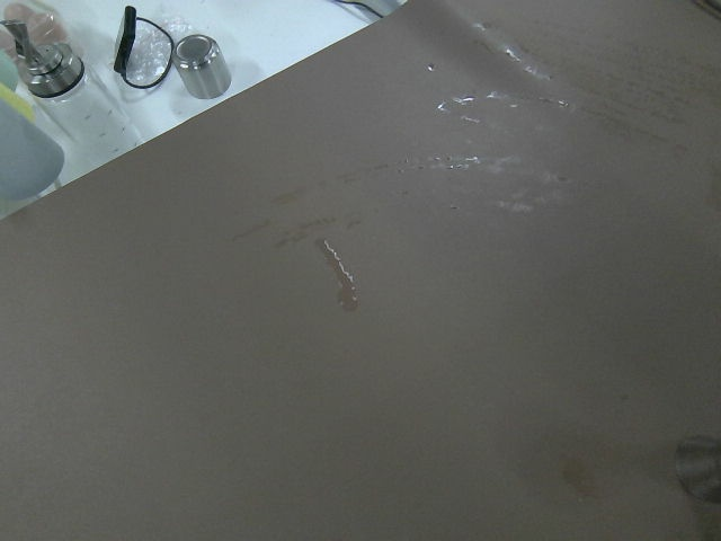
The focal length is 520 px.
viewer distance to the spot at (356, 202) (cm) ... 43.8
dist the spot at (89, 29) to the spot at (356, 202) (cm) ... 53.0
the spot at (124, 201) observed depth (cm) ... 45.9
